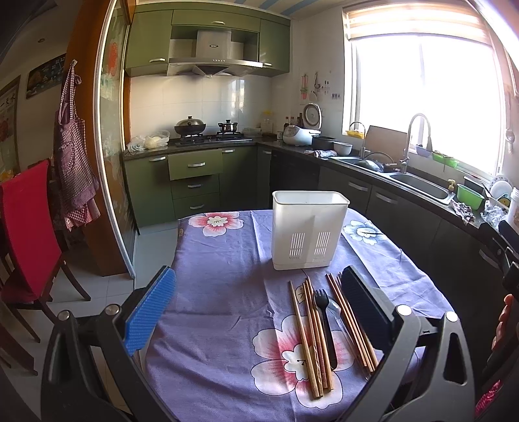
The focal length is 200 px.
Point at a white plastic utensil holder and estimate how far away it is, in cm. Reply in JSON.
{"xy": [308, 230], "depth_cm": 36.6}
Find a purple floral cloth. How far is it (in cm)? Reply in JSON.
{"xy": [221, 279], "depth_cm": 38.2}
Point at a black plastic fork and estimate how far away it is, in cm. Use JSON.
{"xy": [324, 321], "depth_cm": 28.8}
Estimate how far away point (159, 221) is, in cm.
178.6
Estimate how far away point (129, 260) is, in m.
1.177
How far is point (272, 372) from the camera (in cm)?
21.2
